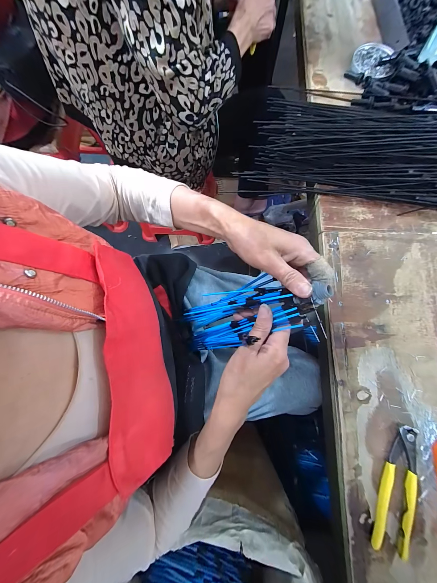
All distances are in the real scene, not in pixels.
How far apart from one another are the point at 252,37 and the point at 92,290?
0.625m

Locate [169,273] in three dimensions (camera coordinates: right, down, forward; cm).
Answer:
(-10.5, -3.8, 46.1)

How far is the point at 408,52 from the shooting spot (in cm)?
40.3

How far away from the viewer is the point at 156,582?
50.2 centimetres

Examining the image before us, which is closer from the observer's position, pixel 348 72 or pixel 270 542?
pixel 270 542

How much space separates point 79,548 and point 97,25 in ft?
2.295

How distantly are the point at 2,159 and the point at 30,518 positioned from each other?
0.910 ft

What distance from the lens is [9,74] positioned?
1.713 feet

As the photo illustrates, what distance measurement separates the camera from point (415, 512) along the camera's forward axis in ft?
0.968

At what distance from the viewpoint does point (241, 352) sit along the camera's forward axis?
0.804 feet

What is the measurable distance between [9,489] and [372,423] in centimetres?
41.3

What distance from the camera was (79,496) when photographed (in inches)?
6.09

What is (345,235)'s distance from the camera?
0.375 metres

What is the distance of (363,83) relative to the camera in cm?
42.4

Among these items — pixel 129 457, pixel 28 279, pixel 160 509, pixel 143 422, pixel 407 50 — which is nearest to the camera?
pixel 28 279

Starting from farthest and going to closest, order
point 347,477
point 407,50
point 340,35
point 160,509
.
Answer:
point 340,35 > point 407,50 > point 347,477 > point 160,509

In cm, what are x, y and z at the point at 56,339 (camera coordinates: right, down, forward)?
(-13.5, 4.0, 17.7)

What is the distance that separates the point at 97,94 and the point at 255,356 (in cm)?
64.0

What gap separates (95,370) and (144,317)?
69mm

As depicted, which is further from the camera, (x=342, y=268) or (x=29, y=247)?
(x=342, y=268)

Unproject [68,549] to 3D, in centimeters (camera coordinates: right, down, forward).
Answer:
(-10.6, 18.3, 15.1)

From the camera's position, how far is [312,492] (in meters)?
0.718

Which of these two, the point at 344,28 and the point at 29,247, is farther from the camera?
the point at 344,28
